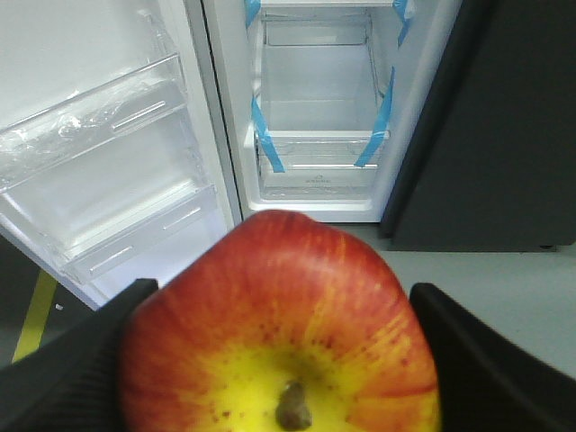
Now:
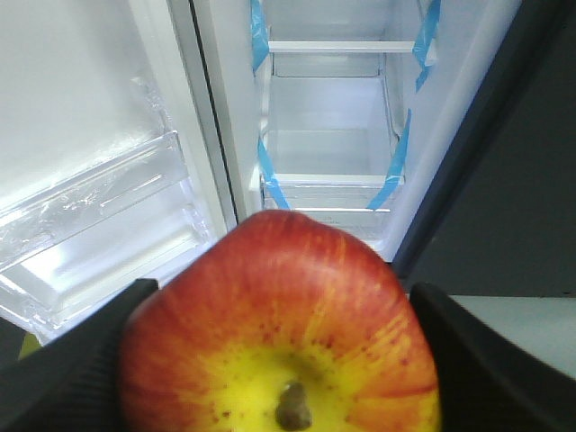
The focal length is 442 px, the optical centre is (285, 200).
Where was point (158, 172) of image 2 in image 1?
[162, 99]
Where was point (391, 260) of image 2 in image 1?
[379, 219]
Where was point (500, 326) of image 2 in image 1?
[483, 278]
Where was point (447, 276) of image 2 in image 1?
[432, 230]
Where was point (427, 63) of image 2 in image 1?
[406, 16]
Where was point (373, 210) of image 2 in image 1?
[362, 166]
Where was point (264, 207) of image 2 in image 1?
[258, 165]
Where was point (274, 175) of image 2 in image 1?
[267, 132]
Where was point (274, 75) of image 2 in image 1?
[267, 44]
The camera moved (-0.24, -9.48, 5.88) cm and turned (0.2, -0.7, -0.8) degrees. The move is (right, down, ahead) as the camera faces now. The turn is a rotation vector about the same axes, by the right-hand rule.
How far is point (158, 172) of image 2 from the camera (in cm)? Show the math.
Same point in image 1: (162, 99)
Lens distortion: small
Corrected for the turn = (162, 99) rotated by (-0.2, 0.7, 0.8) degrees = (169, 99)
Parallax in y = 99 - 172 = -73 px
Pixels from centre = 99 - 200 = -101 px
Depth = (focal length * move down - pixels from centre * move ahead) / parallax = (442 * (-9.48) - (-101) * 5.88) / (-73) = (-4190.16 - (-593.88)) / (-73) = -3596.28 / (-73) = 49.3 cm
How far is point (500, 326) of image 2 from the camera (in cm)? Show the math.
Same point in image 1: (483, 278)
Lens distortion: small
Corrected for the turn = (483, 278) rotated by (-0.2, 0.7, 0.8) degrees = (489, 283)
Parallax in y = 283 - 326 = -43 px
Pixels from centre = 283 - 200 = 83 px
Depth = (focal length * move down - pixels from centre * move ahead) / parallax = (442 * (-9.48) - 83 * 5.88) / (-43) = (-4190.16 - 488.04) / (-43) = -4678.2 / (-43) = 108.8 cm
